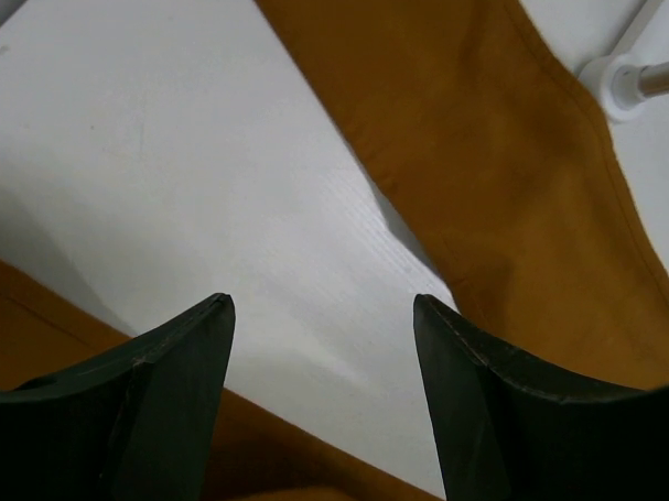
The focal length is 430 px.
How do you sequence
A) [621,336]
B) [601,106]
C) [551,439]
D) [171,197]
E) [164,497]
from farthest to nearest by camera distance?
[621,336]
[601,106]
[171,197]
[164,497]
[551,439]

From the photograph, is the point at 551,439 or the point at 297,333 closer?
the point at 551,439

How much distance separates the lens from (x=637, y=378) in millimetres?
425

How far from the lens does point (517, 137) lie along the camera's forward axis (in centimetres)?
35.1

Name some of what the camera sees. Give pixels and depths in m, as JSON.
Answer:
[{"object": "rail post", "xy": [634, 84], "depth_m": 0.339}]

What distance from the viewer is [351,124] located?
12.91 inches

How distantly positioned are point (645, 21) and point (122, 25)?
418 mm

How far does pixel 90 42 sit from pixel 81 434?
298mm

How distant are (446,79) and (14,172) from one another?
1.026 feet

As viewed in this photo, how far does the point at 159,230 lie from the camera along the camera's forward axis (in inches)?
11.93

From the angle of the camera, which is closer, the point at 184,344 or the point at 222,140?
the point at 184,344

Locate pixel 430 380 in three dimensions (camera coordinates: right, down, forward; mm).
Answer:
(27, 37, 123)

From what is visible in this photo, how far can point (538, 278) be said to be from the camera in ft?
1.214

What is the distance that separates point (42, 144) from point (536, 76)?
0.370 m

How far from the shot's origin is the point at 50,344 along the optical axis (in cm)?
29.1

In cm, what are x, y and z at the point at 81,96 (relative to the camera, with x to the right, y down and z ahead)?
(-16.6, -10.1, 28.2)

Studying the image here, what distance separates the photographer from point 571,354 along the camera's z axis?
398mm

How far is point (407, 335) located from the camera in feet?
1.181
